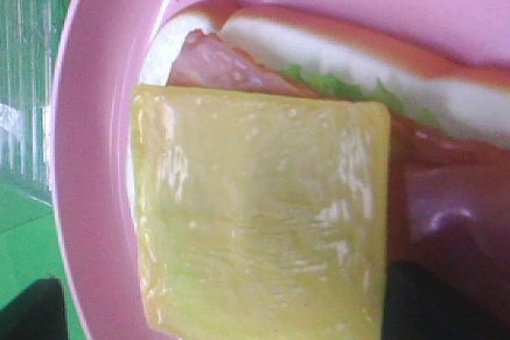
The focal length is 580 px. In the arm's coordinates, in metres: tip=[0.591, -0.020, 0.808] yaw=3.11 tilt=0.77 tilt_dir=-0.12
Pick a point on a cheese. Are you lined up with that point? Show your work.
Cheese: at (260, 241)
Spot straight below the gripper: (285, 270)
Offset right in the image ≈ -0.008 m
Offset up in the image ≈ 0.005 m
Image right, in the arm's axes = (cos(yaw), sin(yaw)) = (cos(3.11), sin(3.11)) = (-1.000, 0.032)
Image up, in the arm's axes = (-sin(yaw), cos(yaw)) = (-0.032, -1.000)
Move = offset right × image right + offset up × image up = -0.008 × (-1.000, 0.032) + 0.005 × (-0.032, -1.000) = (0.008, -0.005) m
New position = tip + move = (0.591, -0.020) + (0.008, -0.005) = (0.599, -0.025) m
Distance to move = √(0.008² + (-0.005)²) = 0.009 m
Lined up (within 0.02 m)? 0.009 < 0.02, so yes
